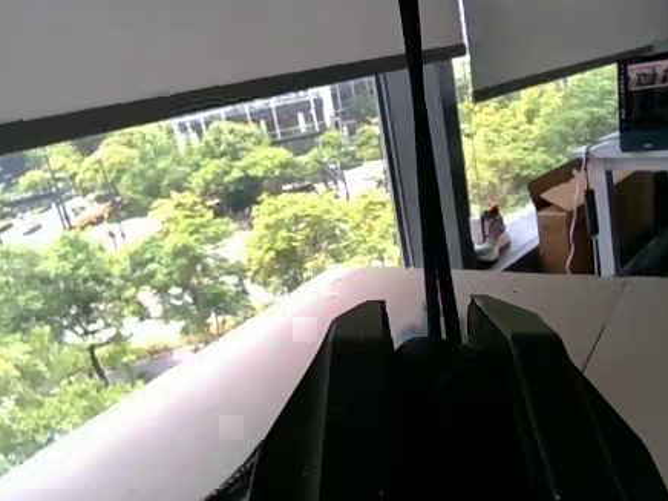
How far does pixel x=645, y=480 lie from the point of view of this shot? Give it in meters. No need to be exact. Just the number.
0.06
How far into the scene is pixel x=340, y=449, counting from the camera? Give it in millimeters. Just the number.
64
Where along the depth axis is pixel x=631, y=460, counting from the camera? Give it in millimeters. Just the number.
64
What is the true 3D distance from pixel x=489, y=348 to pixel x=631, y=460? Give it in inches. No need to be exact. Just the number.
1
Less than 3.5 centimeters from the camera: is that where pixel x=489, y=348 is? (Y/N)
N
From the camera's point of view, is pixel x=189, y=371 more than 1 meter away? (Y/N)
N
